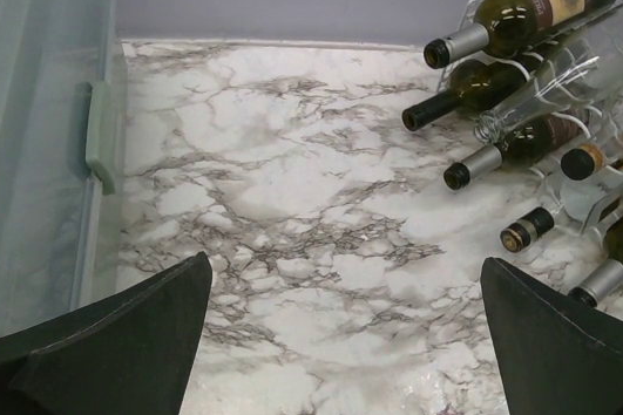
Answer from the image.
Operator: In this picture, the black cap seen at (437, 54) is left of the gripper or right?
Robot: right
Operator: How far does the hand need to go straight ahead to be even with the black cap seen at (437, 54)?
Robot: 34.3 cm
